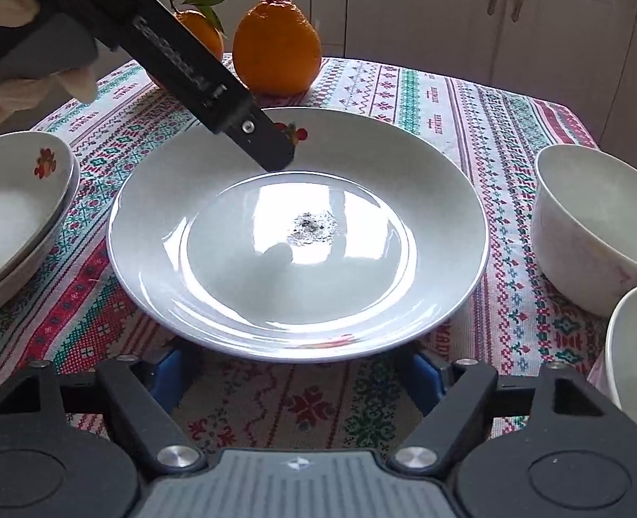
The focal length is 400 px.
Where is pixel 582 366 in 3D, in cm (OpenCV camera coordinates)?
(12.6, 5.2, 15.7)

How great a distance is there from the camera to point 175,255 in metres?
0.168

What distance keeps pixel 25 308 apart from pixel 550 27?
1085 millimetres

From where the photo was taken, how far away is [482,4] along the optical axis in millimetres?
746

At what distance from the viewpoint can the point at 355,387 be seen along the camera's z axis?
0.497ft

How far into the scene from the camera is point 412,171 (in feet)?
0.654

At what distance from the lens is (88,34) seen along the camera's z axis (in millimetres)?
131

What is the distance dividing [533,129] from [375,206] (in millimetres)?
246

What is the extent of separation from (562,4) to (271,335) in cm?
102.3

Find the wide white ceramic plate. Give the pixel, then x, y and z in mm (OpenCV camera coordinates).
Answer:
(301, 232), at (-8, -12, 185)

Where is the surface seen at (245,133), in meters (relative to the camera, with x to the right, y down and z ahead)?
(-0.030, -0.052, 0.160)

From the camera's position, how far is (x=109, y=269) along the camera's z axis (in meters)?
0.188

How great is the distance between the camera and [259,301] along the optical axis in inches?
6.24

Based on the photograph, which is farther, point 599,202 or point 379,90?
point 379,90

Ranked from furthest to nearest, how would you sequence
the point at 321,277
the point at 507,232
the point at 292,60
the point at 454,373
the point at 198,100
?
the point at 292,60, the point at 507,232, the point at 321,277, the point at 198,100, the point at 454,373

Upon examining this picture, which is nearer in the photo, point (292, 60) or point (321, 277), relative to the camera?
point (321, 277)

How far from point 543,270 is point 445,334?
7.0 cm

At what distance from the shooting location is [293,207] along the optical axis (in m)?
0.197
